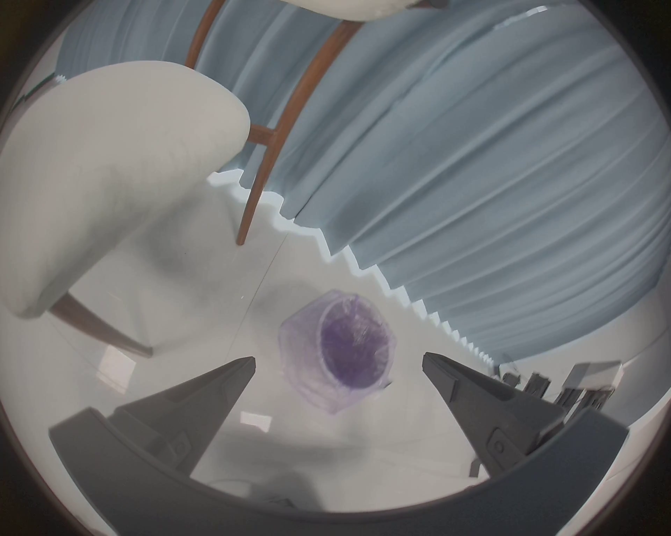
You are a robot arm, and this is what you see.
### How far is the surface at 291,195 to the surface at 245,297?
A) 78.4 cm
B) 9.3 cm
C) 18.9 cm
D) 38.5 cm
D) 38.5 cm

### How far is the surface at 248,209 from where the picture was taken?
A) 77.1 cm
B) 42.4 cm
B) 42.4 cm

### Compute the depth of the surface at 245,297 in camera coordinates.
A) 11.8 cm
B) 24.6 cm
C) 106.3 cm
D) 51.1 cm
D) 51.1 cm

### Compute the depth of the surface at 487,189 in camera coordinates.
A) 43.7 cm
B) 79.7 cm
A) 43.7 cm

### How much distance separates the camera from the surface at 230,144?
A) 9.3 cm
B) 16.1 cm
B) 16.1 cm

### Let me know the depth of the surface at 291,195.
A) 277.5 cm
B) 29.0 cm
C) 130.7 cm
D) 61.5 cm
D) 61.5 cm

